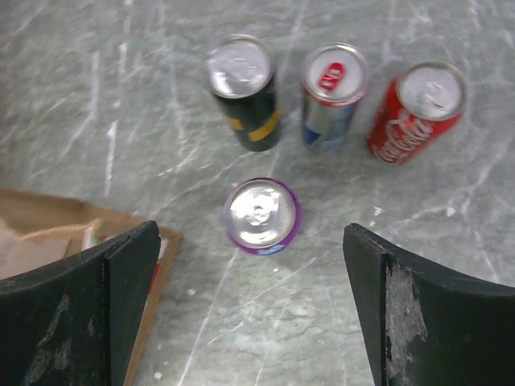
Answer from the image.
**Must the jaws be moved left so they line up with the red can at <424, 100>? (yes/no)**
no

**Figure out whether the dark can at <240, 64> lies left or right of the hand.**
To center on the dark can at <240, 64>, the arm must translate left.

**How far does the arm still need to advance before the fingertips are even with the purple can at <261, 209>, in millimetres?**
Projected onto the approach axis, the distance from the fingertips to the purple can at <261, 209> comes to 65 millimetres.

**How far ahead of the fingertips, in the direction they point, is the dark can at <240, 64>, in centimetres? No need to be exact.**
For the fingertips to be even with the dark can at <240, 64>, the arm must advance 15 centimetres.

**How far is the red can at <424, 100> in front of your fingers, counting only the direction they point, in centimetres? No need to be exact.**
Ignoring sideways offset, the red can at <424, 100> is ahead of the fingertips along the tool axis by 14 centimetres.

